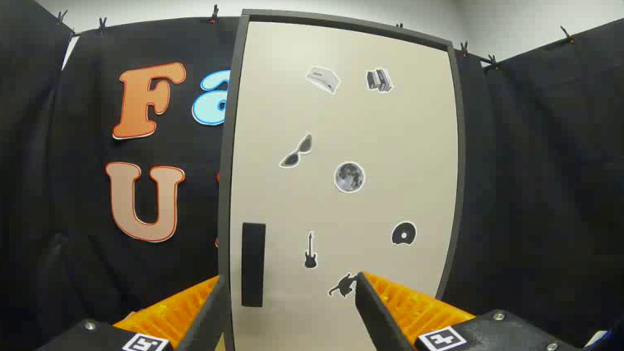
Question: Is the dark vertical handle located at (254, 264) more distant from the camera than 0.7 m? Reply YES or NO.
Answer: NO

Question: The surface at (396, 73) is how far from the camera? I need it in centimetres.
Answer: Maybe 35.6 cm.

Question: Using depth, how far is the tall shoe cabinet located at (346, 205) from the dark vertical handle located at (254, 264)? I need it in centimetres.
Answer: Straight line: 14.4 cm.

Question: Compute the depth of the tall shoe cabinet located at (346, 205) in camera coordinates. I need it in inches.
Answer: Around 13.5 in.

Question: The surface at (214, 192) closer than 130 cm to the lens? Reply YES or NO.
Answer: YES

